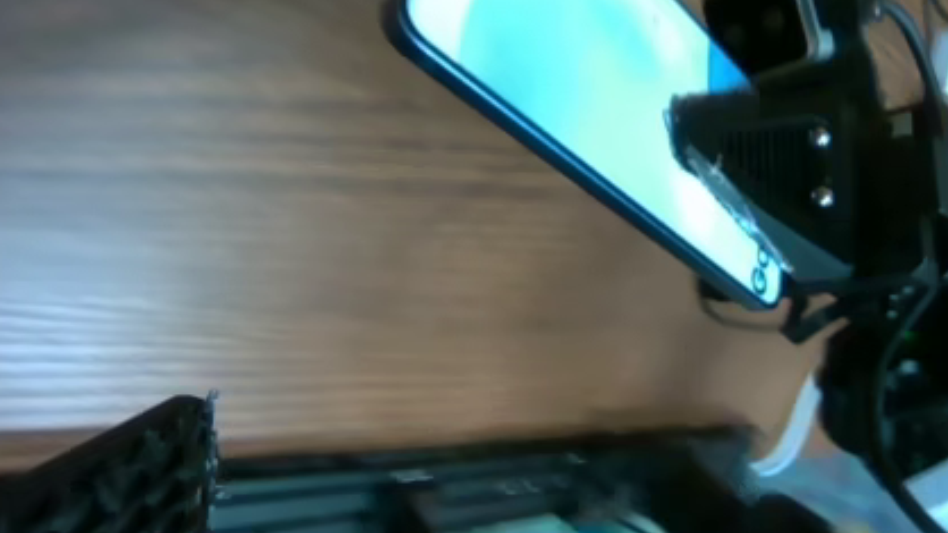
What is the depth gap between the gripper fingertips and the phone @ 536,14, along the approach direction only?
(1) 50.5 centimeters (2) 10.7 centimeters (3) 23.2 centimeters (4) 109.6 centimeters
2
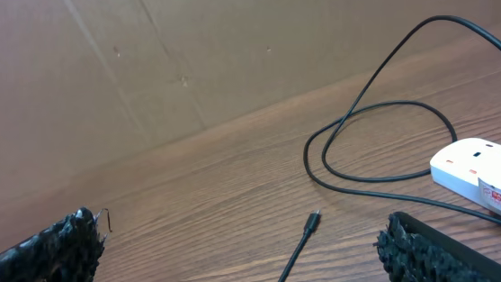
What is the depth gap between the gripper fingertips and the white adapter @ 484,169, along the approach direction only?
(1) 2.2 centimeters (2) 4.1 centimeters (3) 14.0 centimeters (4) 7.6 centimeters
3
